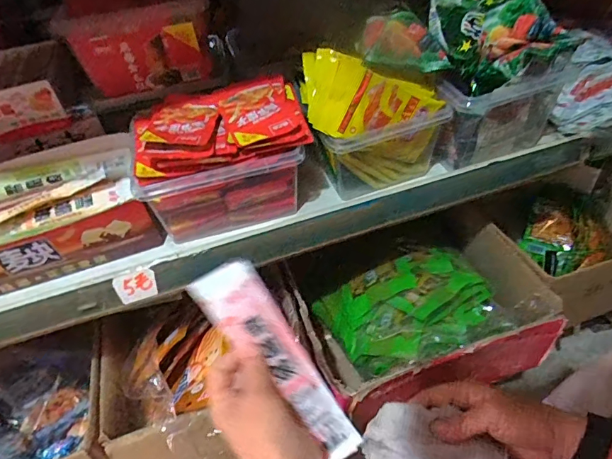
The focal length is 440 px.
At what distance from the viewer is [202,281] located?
0.369 meters

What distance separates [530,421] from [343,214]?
28.1 cm

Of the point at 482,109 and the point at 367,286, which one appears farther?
the point at 367,286

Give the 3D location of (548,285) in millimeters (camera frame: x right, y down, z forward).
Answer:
(333, 76, 603)

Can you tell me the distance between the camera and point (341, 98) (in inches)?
18.10

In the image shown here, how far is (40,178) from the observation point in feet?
1.771

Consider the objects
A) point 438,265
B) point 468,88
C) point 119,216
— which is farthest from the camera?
point 438,265

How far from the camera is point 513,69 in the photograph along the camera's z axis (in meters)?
0.470

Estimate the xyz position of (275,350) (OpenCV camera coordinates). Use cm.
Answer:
(-2.7, 10.5, 38.2)

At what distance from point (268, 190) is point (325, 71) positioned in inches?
5.72

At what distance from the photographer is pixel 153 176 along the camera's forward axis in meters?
0.456

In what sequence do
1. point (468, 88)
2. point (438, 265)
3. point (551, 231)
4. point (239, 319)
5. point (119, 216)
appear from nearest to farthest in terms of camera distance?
1. point (239, 319)
2. point (119, 216)
3. point (468, 88)
4. point (438, 265)
5. point (551, 231)

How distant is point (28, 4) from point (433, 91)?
22.82 inches

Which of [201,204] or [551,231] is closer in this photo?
[201,204]

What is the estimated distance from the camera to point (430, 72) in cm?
49.0

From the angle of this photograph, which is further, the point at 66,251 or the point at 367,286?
the point at 367,286

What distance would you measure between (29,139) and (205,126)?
0.291 metres

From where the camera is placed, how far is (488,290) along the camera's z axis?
2.166 feet

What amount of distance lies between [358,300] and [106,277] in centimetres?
35.5

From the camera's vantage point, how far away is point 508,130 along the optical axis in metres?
0.537

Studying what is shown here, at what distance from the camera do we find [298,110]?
0.499 meters

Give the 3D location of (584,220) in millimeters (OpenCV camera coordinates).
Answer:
(466, -15, 737)

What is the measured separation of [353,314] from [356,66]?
1.196ft
